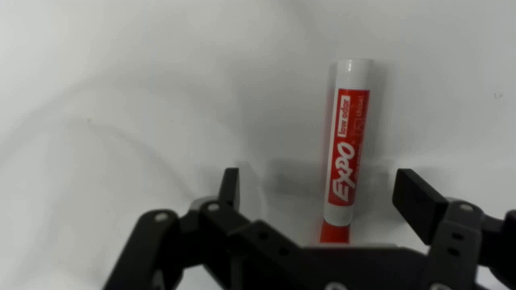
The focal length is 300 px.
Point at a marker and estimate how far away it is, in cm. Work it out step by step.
Position in the image: (352, 90)
Edges: (329, 149), (361, 152)
Span in the image = √((361 - 329)² + (152 - 149)²) = 32 px
Actual span ≈ 1.6 cm
Distance from the camera = focal length · actual span / span in the image = 300 · 1.6 / 32 = 15.0 cm
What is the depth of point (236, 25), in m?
0.156
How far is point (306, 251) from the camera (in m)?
0.087
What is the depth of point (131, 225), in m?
0.185
